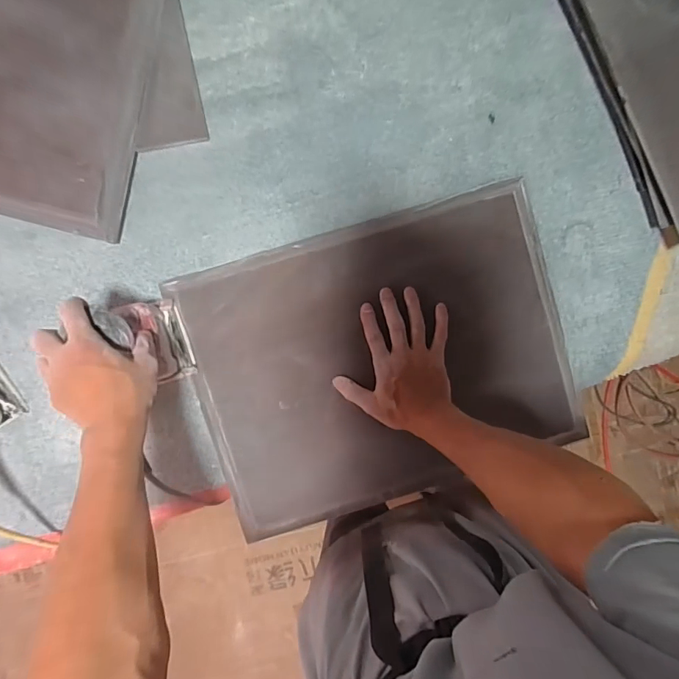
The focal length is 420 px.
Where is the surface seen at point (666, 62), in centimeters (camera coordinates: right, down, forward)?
(40.1, -33.6, 51.5)

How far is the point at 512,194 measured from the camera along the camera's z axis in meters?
0.56

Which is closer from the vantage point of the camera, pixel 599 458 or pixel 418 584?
pixel 418 584

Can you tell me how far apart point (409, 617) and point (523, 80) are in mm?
674

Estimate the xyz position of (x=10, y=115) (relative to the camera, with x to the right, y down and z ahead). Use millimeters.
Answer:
(-398, -270, 560)

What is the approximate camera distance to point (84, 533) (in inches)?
13.27

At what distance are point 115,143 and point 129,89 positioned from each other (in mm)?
68

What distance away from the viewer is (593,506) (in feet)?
0.98

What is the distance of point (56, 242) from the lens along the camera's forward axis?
1.935 ft

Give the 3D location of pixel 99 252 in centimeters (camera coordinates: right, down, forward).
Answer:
(-31.4, -11.2, 58.6)

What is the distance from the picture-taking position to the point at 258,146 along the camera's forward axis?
0.58 m

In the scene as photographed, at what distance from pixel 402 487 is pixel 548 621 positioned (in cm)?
33.0

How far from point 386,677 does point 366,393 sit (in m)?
0.30

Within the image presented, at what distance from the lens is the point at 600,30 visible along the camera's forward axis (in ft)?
1.71

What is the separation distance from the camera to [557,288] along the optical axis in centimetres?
57.9

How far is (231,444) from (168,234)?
0.29 metres

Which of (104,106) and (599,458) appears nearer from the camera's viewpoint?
(104,106)

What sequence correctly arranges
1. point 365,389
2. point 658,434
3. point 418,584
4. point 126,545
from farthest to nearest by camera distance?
1. point 658,434
2. point 365,389
3. point 418,584
4. point 126,545

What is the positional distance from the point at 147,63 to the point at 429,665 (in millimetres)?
706

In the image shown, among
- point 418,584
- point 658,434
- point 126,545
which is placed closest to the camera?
point 126,545

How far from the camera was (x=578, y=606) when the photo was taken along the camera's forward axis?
0.928 ft

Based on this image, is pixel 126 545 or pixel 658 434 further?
pixel 658 434

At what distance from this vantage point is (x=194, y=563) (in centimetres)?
139.2
